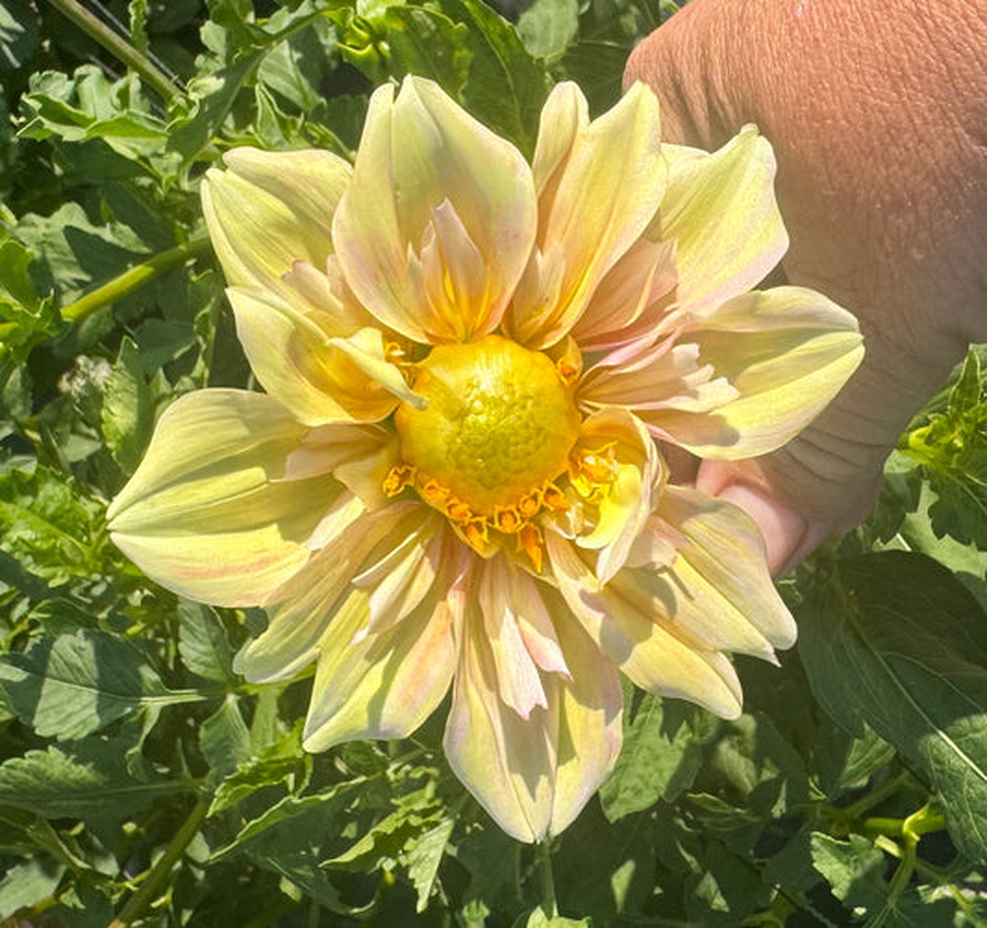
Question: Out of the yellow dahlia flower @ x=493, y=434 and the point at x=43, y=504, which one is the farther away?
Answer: The point at x=43, y=504

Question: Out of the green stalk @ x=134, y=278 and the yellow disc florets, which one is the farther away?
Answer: The green stalk

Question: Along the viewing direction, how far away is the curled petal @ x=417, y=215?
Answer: About 31.4 cm

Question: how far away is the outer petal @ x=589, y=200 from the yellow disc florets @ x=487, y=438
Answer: About 3.9 cm

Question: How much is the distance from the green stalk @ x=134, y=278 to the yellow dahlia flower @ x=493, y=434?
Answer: About 12.1 cm

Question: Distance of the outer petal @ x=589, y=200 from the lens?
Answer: About 31.8 cm

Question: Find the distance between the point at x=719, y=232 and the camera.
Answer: About 31.9 cm

